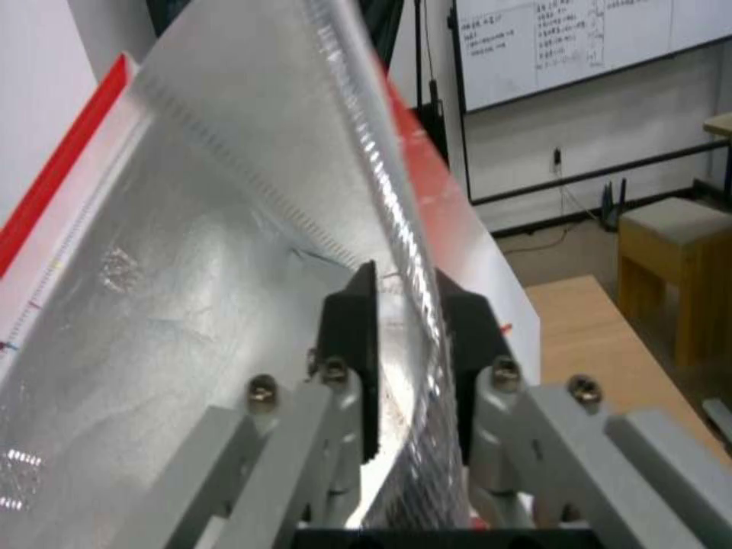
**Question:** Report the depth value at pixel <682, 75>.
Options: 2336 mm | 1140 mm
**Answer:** 2336 mm

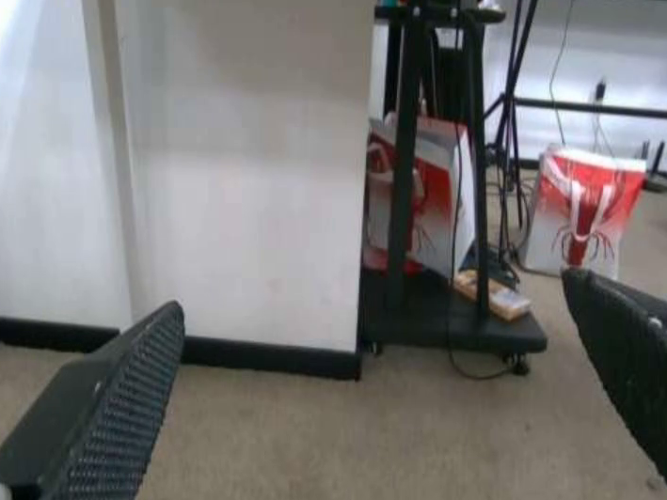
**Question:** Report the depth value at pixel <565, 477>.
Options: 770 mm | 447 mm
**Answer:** 770 mm

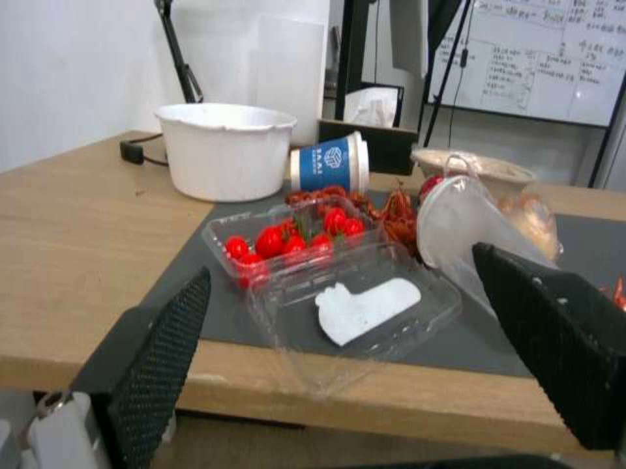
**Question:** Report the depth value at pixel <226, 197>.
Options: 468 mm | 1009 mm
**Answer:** 468 mm

